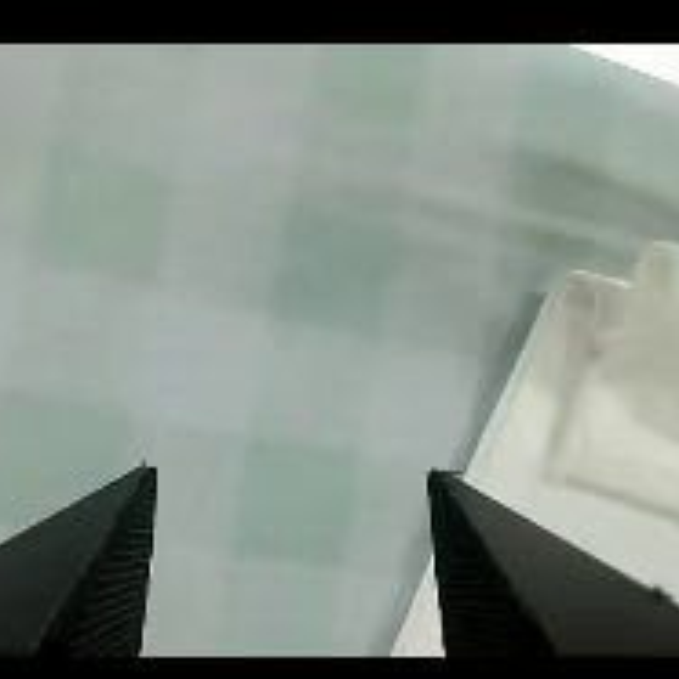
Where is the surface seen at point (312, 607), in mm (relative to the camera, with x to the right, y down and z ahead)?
(-9, 85, 276)

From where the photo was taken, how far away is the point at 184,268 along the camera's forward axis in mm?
273

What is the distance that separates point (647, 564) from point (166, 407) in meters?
0.18

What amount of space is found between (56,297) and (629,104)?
0.22m

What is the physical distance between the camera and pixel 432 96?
0.31m

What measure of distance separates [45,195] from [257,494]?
0.11 m

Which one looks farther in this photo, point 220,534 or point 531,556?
point 220,534

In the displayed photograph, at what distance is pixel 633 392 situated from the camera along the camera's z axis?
322 millimetres

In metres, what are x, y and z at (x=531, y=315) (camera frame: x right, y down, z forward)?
(0.068, -0.008, 0.313)

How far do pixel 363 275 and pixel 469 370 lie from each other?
1.93 inches

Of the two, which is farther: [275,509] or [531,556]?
[275,509]

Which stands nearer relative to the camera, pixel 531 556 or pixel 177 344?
pixel 531 556

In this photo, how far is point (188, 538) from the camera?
0.869 ft

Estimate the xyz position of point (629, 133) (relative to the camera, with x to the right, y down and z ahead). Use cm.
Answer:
(10.9, -7.7, 33.6)

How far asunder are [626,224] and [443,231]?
75mm

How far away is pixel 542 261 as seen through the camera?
31.8 centimetres

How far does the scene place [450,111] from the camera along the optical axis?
31.1 centimetres

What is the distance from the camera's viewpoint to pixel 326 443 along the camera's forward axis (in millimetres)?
282

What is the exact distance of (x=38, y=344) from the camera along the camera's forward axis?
258 mm

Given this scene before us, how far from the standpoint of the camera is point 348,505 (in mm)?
283

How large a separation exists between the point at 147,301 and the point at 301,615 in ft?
0.36
